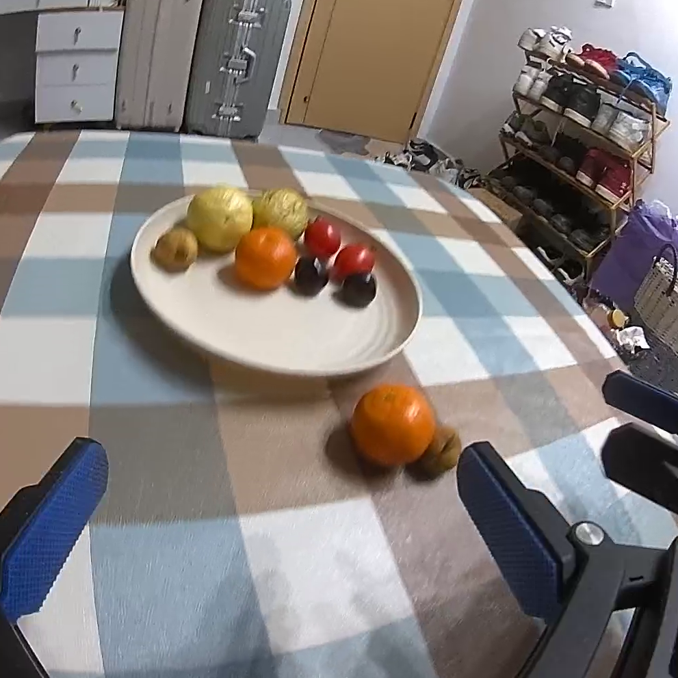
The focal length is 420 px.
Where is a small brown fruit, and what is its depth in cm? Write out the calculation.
Location: (176, 248)
Opposite edges: (163, 268), (190, 231)
Span in the image = √((190 − 163)² + (268 − 231)²) = 46 px
Real span ≈ 3.1 cm
Depth = focal length × real span ÷ span in the image = 420 × 3.1 ÷ 46 = 28.3 cm
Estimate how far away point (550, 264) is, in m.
1.462
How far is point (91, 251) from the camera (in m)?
0.288
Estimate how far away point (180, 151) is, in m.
0.464
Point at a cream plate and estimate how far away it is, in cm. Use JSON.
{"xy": [279, 331], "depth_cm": 26.5}
